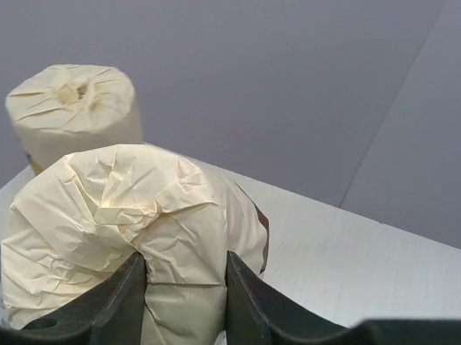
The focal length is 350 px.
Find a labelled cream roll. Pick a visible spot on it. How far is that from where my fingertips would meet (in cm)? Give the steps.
Where the fingertips would meet: at (184, 259), depth: about 14.9 cm
Labelled cream roll: at (69, 109), depth: about 28.3 cm
Ahead = object depth - fingertip depth = 28.3 - 14.9 = 13.4 cm
Right of the fingertips: about -9.6 cm
Down from the fingertips: about -10.6 cm
Straight-line distance = sqrt(ahead^2 + right^2 + down^2) = sqrt(13.4^2 + (-9.6)^2 + (-10.6)^2) = 19.6 cm
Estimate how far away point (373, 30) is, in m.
0.442
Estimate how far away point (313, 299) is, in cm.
29.7
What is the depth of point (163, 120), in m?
0.513
